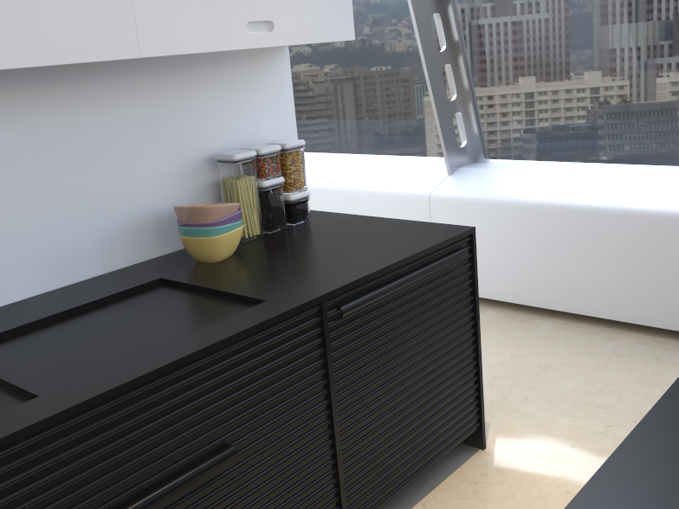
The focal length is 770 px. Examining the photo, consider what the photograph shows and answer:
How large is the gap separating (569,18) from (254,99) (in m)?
1.87

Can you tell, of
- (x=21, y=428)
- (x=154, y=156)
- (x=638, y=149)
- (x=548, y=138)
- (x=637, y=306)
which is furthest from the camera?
(x=548, y=138)

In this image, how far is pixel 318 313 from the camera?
2108mm

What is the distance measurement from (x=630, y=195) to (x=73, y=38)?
2754mm

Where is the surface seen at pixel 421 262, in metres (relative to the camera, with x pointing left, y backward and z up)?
(-0.26, -2.45, -0.03)

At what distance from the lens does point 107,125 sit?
246 cm

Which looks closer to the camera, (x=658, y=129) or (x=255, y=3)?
(x=255, y=3)

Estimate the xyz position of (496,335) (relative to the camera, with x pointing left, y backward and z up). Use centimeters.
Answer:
(-80, -392, -41)

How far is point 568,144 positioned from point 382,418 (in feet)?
8.09

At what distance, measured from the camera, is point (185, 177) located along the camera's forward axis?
2.71m

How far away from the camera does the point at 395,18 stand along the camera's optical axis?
452cm

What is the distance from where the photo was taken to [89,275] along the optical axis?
2474mm

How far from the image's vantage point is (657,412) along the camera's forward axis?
1315mm

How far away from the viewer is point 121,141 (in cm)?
250

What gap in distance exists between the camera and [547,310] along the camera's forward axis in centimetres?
419

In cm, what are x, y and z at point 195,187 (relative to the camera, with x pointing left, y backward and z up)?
(51, -275, 24)

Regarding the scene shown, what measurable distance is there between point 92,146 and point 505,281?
249cm

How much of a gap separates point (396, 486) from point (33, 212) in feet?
4.62

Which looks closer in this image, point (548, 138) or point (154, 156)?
point (154, 156)

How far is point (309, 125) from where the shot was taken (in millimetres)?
5477

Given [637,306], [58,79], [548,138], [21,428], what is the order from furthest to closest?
[548,138] > [637,306] > [58,79] > [21,428]

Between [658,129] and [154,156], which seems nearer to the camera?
[154,156]

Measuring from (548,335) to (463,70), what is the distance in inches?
62.9
